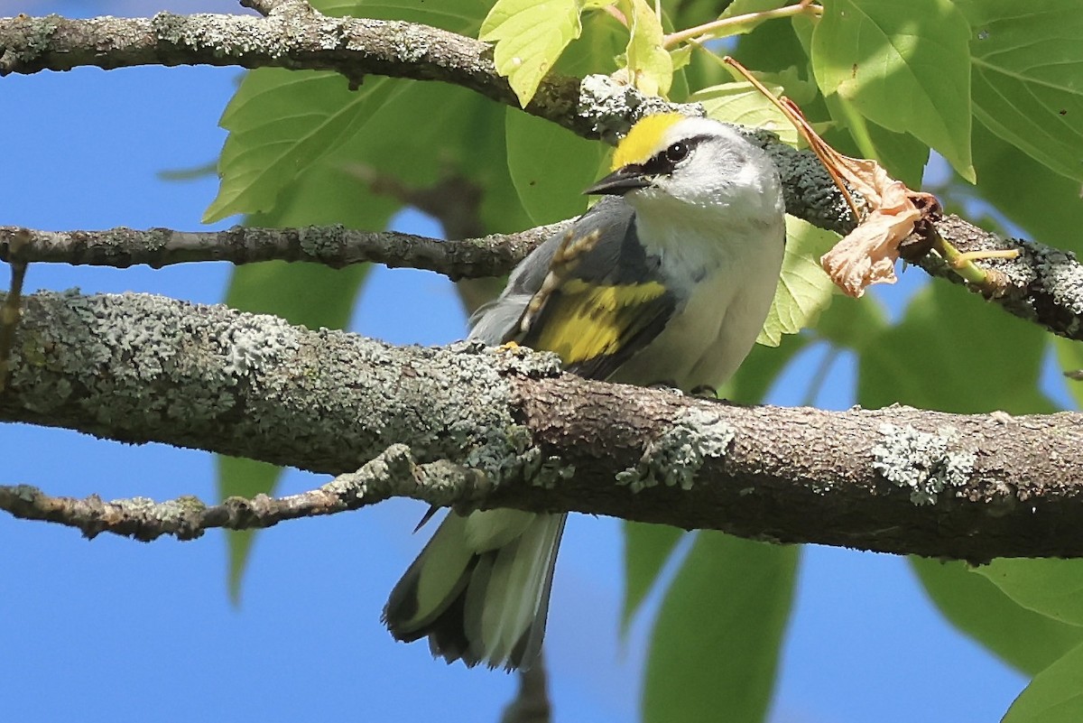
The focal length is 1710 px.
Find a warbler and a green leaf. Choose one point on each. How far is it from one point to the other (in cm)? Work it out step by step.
Warbler: at (608, 326), depth ≈ 34.0 cm
Green leaf: at (285, 131), depth ≈ 36.0 cm
Gap across the image ≈ 7.9 cm
Depth gap = 36.0 − 34.0 = 2.0 cm
Total distance = √(gap across the image² + depth gap²) = √(7.9² + 2.0²) = 8.1 cm
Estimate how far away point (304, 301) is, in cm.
40.4
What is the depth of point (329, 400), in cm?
25.9
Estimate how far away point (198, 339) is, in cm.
25.5
